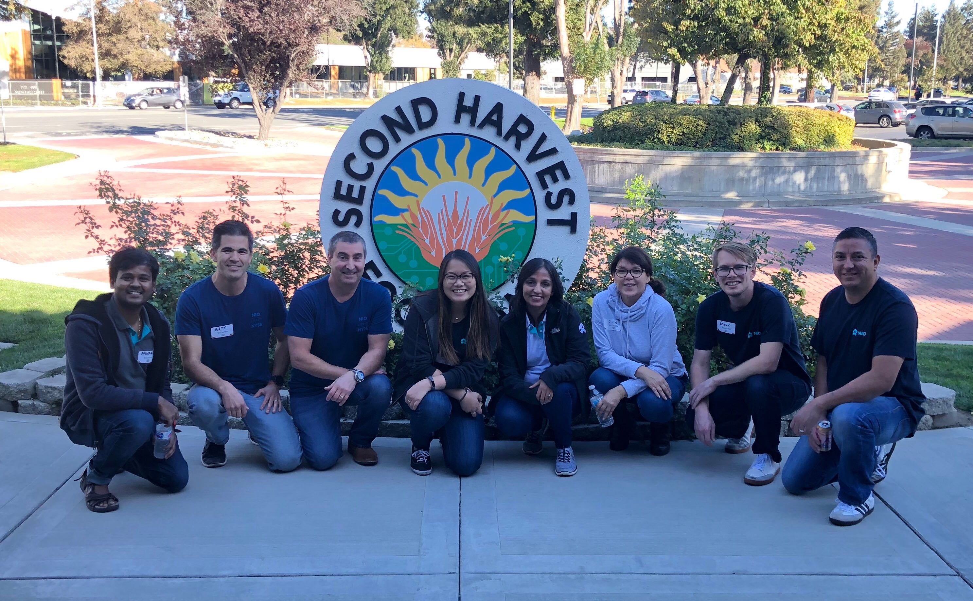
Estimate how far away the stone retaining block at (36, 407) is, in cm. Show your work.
Edges: (17, 405), (60, 408)
Real span ≈ 24.8 cm
Span in pixels = sqrt((60 - 17)^2 + (408 - 405)^2) = 43 px
Focal length ≈ 820 px
Depth = focal length * real span / span in pixels = 820 * 24.8 / 43 = 472.9 cm
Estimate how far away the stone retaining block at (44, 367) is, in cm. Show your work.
Edges: (23, 368), (66, 362)
Real span ≈ 26.4 cm
Span in pixels = sqrt((66 - 23)^2 + (368 - 362)^2) = 43 px
Depth = focal length * real span / span in pixels = 820 * 26.4 / 43 = 503.4 cm
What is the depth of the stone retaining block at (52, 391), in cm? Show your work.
Edges: (58, 374), (58, 404)
Real span ≈ 17.7 cm
Span in pixels = 404 - 374 = 30 px
Depth = focal length * real span / span in pixels = 820 * 17.7 / 30 = 483.8 cm
